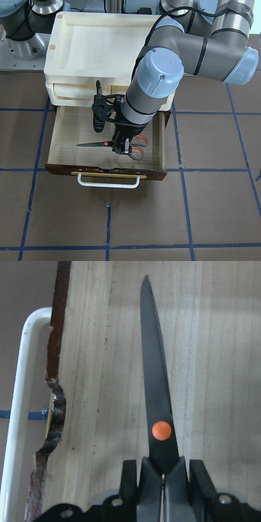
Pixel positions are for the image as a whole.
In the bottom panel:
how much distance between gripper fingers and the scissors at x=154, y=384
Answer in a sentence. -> The scissors at x=154, y=384 sits 5.5 centimetres from the gripper's fingertips.
